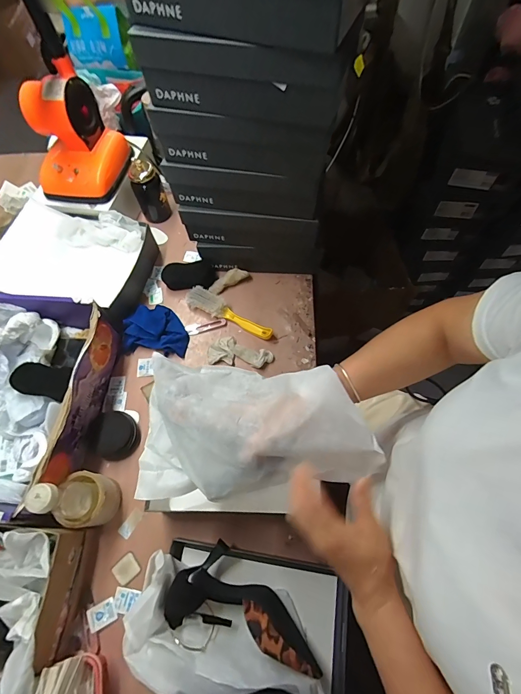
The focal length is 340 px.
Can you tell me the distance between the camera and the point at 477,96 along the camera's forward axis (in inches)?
34.96

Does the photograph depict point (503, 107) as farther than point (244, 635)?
Yes

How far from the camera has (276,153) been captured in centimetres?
56.3

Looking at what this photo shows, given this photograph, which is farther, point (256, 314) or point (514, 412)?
point (256, 314)

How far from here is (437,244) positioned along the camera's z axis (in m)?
1.064

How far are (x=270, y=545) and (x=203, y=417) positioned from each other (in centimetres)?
33.4

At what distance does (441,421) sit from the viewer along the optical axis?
308mm

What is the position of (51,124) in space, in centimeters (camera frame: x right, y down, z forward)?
(-47.0, -50.1, 76.6)

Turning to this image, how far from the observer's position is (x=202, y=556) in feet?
2.012

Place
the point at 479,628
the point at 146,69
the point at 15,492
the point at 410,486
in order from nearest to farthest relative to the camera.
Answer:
the point at 479,628 < the point at 410,486 < the point at 146,69 < the point at 15,492

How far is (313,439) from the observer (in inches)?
15.48

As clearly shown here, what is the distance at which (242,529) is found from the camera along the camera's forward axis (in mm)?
633

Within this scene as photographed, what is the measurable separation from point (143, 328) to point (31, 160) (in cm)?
84.3

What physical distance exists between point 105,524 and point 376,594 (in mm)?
503

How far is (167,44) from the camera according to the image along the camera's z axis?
46.7cm

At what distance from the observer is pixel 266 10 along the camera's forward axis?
39.2cm

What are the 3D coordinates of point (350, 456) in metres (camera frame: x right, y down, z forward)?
(0.107, 0.131, 0.407)

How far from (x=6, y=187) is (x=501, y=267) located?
146.8cm

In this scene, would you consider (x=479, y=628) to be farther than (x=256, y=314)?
No

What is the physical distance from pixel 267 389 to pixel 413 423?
0.679 feet

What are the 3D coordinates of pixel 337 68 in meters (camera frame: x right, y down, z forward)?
(0.099, -0.357, 0.436)

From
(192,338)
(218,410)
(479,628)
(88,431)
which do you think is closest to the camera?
(479,628)

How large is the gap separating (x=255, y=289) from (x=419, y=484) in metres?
0.614
